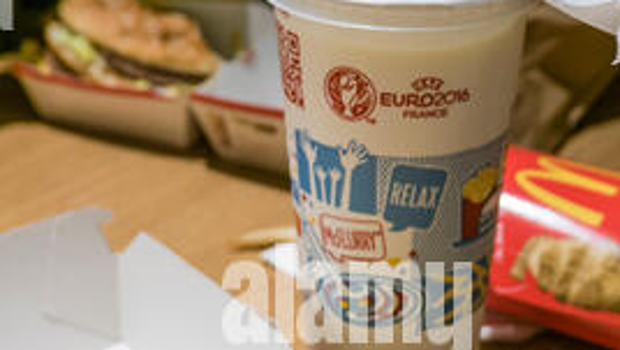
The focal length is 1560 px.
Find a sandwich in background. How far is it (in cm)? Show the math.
Pixel: (126, 42)
Opposite edges: (45, 28), (218, 61)
Span in the image = √((218 - 45)² + (61 - 28)²) = 176 px
Actual span ≈ 9.8 cm
Distance from the camera = focal length · actual span / span in the image = 1560 · 9.8 / 176 = 86.9 cm
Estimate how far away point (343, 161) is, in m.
0.537
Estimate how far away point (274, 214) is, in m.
0.769
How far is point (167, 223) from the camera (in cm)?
76.0
